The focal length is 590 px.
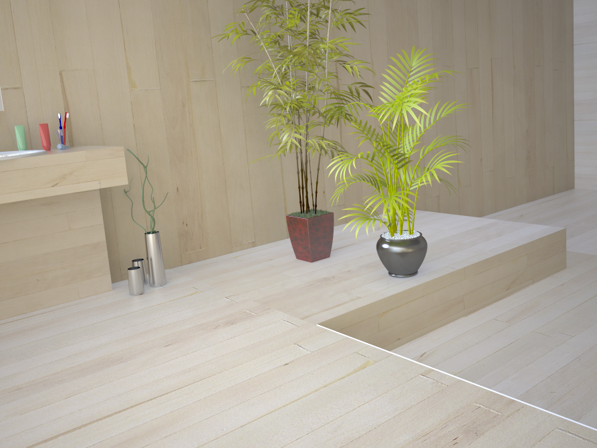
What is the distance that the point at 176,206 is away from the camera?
11.5 feet

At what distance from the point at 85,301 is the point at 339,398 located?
5.59 ft

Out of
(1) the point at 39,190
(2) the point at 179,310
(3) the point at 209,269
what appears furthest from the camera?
(3) the point at 209,269

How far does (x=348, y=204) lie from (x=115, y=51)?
1978 millimetres

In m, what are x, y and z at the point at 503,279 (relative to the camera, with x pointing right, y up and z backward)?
(1.15, -0.31, -3.32)

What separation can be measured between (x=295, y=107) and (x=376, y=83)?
1332 millimetres

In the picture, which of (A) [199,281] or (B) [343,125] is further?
(B) [343,125]

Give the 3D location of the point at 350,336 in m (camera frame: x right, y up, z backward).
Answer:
(0.23, -0.49, -2.61)

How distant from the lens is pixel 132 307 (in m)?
2.90

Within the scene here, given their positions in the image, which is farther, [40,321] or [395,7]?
[395,7]

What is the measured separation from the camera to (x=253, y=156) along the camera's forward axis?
381 centimetres

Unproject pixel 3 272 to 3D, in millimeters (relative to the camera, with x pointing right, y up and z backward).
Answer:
(-1402, -228, -2847)

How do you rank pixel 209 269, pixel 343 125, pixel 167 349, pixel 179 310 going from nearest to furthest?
pixel 167 349, pixel 179 310, pixel 209 269, pixel 343 125

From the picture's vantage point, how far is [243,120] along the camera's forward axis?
373 cm

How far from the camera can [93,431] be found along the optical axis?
180 centimetres

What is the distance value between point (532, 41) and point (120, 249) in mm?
4473

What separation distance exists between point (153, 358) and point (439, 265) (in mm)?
1593

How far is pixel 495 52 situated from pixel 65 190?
4.18 m

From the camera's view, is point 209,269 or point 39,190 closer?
point 39,190

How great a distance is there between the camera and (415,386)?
1.90 metres

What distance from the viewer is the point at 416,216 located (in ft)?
14.4

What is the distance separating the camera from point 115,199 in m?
3.28

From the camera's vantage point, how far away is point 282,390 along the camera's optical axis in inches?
76.5
